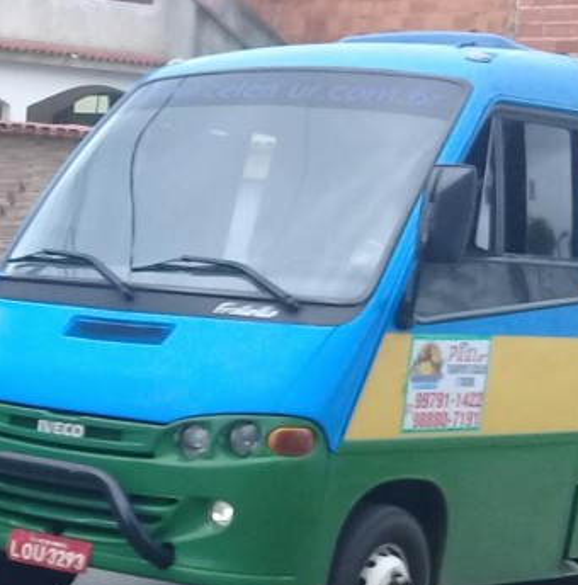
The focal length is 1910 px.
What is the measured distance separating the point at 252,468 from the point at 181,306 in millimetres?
786

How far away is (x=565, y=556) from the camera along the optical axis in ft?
27.5

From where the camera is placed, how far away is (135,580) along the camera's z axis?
9.22 meters

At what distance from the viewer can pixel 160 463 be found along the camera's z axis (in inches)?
276

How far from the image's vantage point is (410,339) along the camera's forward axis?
7.33 metres

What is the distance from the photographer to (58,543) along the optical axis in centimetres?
726

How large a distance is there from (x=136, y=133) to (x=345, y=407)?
6.04ft

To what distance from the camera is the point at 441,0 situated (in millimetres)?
22676

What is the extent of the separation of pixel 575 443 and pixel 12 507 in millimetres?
2474

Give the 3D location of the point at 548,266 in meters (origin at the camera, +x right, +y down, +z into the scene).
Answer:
(1.09, -0.11, 8.05)

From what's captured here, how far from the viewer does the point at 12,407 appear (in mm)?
7420

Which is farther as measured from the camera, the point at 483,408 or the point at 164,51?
the point at 164,51

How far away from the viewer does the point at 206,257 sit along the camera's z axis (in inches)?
296

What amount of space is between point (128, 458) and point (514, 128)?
2149 mm

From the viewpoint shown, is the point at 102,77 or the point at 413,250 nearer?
the point at 413,250

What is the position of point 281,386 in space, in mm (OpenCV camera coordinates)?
(-28, 344, 6986)

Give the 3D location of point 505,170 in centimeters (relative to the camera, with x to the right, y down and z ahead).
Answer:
(89, -50, 785)

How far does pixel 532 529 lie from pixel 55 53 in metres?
17.3

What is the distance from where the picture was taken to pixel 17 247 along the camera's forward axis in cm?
817

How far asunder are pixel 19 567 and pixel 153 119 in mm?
1994

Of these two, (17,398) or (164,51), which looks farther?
(164,51)
